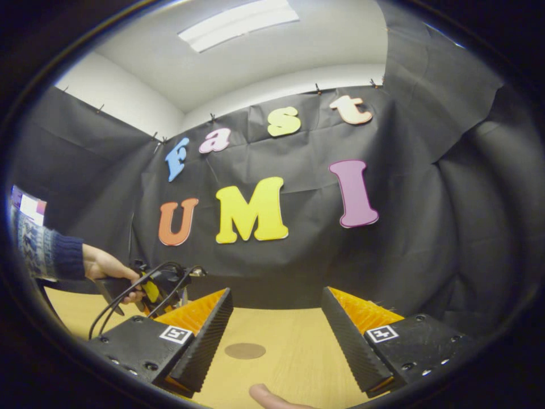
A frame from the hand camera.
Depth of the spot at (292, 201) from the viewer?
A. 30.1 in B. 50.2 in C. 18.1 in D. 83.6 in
A
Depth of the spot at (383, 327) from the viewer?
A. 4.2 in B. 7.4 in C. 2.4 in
C
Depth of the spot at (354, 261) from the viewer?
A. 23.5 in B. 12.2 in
A
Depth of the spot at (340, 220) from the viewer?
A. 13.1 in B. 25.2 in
B
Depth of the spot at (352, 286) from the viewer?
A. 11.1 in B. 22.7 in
B
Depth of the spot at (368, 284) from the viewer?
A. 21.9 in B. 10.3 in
A
